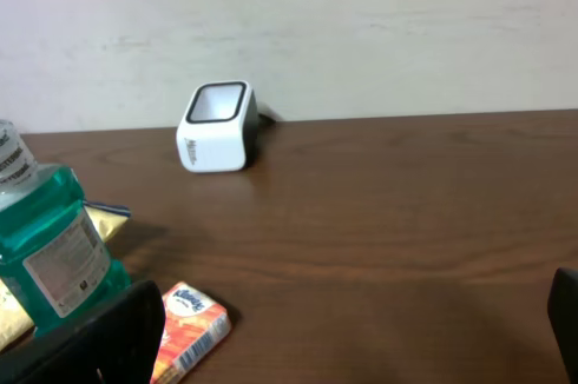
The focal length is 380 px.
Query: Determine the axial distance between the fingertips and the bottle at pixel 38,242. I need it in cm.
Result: 12.9 cm
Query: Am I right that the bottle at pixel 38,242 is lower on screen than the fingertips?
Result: No
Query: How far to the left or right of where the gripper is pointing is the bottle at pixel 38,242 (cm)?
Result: Left by 19.9 cm
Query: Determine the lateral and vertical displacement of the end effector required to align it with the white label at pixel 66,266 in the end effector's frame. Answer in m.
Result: Left by 0.196 m / down by 0.099 m
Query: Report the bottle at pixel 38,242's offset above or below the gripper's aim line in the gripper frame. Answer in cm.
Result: Down by 7.2 cm
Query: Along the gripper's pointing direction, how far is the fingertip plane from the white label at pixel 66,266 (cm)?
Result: 13.8 cm
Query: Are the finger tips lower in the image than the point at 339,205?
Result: Yes
